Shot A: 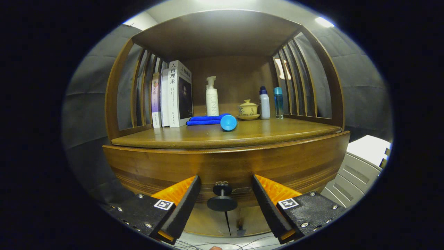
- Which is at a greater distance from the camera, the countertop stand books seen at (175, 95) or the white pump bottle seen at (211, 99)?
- The white pump bottle
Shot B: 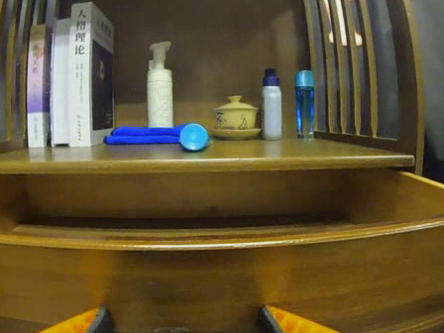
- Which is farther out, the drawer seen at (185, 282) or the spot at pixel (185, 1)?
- The spot at pixel (185, 1)
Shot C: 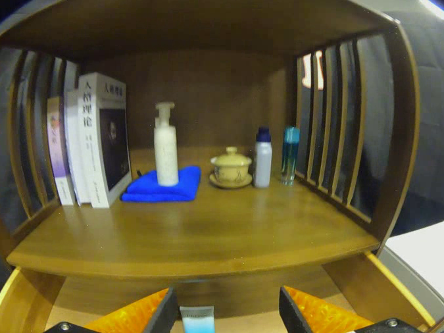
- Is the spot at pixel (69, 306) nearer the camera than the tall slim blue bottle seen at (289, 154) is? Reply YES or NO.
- YES
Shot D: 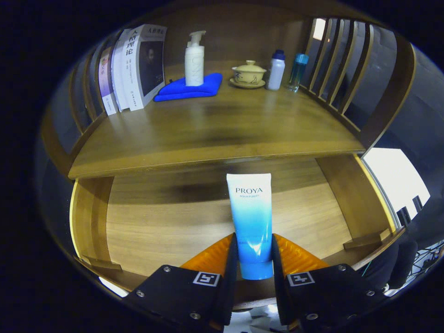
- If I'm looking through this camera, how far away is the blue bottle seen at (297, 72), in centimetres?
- 28.2cm
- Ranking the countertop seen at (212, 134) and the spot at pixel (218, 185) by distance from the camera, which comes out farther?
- The spot at pixel (218, 185)
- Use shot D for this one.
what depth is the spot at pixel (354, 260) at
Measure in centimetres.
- 9.7cm
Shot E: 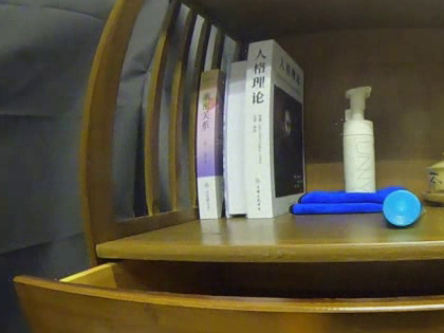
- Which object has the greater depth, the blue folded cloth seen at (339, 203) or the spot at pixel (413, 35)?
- The spot at pixel (413, 35)
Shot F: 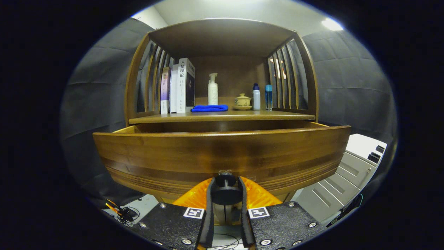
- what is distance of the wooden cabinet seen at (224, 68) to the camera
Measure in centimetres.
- 56.0cm
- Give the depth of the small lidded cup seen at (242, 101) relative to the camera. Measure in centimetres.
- 47.8cm
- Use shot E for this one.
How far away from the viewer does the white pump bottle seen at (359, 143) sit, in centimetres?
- 44.5cm
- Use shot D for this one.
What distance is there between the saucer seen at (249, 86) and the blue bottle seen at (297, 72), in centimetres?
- 14.6cm
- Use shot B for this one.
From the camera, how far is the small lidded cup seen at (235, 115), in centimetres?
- 53.5cm
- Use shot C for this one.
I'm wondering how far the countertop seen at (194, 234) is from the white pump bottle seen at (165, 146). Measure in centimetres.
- 20.7cm
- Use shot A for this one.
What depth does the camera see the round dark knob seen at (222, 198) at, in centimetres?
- 10.2cm
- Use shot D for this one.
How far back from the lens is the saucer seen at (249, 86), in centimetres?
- 30.0cm
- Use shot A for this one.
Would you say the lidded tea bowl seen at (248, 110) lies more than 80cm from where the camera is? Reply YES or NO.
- NO
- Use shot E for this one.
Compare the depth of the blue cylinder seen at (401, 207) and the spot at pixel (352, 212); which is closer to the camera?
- The blue cylinder seen at (401, 207)
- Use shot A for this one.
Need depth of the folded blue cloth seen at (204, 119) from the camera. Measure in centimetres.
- 36.1cm
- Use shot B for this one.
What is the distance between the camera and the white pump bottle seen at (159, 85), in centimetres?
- 52.7cm
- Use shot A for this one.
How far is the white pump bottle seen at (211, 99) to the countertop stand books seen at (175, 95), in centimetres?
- 13.0cm
